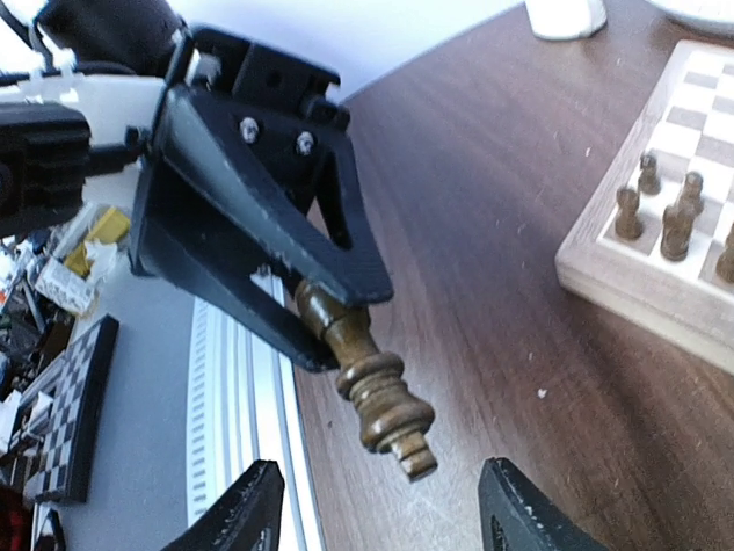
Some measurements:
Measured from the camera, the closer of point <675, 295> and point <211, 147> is point <211, 147>.
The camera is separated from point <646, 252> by 17.9 cm.
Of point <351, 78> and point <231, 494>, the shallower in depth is point <231, 494>.
